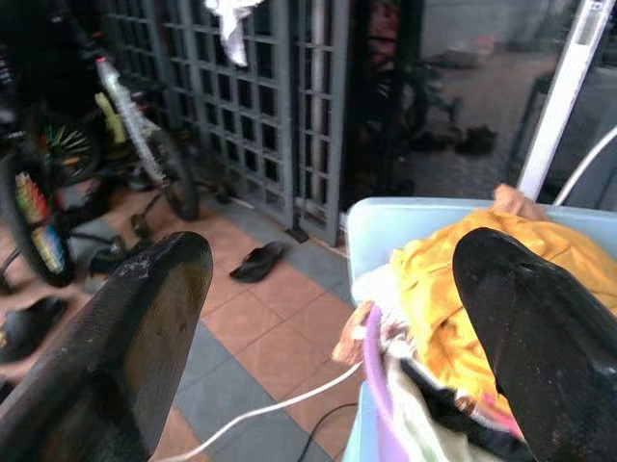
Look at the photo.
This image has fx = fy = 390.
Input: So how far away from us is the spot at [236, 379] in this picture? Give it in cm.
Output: 100 cm
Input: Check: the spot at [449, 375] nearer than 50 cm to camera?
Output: Yes
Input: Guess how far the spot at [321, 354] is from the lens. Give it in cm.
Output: 106 cm
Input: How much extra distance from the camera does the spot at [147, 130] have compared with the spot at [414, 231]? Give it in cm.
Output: 96 cm
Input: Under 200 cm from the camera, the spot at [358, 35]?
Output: Yes
